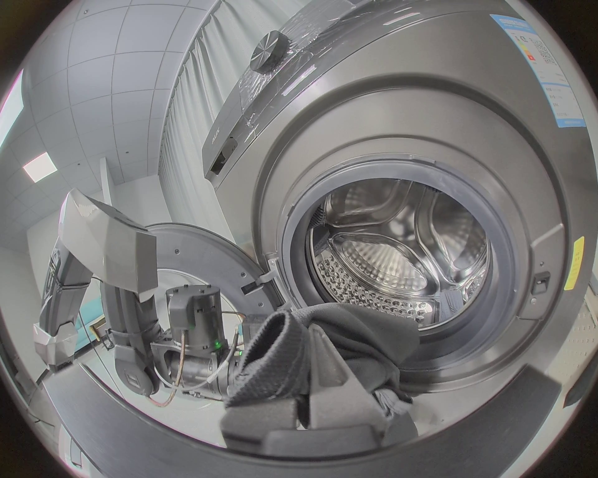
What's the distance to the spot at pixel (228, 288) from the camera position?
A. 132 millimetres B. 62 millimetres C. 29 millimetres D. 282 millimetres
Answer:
D. 282 millimetres
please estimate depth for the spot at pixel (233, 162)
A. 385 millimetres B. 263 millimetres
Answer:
B. 263 millimetres
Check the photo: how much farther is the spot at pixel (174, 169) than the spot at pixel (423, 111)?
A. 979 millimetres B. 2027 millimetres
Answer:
B. 2027 millimetres
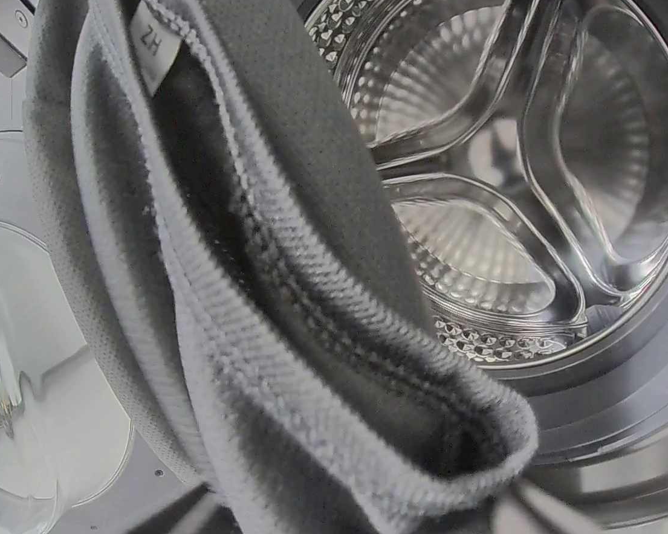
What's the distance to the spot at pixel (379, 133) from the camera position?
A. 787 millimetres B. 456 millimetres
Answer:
B. 456 millimetres
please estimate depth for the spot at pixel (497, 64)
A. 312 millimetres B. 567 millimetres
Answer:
A. 312 millimetres
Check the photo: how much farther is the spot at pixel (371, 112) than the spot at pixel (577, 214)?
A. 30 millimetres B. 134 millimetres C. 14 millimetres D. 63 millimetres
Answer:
B. 134 millimetres
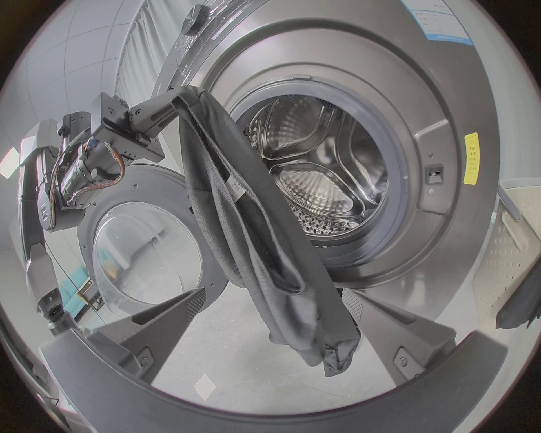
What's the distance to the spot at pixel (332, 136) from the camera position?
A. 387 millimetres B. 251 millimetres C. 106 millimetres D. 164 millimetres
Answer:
A. 387 millimetres
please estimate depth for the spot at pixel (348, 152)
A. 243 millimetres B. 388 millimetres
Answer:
B. 388 millimetres
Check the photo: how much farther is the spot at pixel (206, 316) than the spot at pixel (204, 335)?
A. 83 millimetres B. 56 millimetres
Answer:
A. 83 millimetres
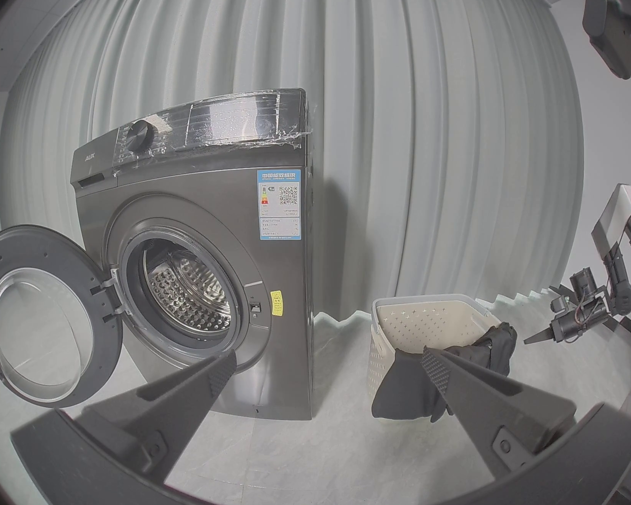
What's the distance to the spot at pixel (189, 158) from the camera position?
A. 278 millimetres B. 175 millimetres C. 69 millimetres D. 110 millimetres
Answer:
A. 278 millimetres
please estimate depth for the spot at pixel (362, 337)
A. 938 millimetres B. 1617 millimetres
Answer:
A. 938 millimetres
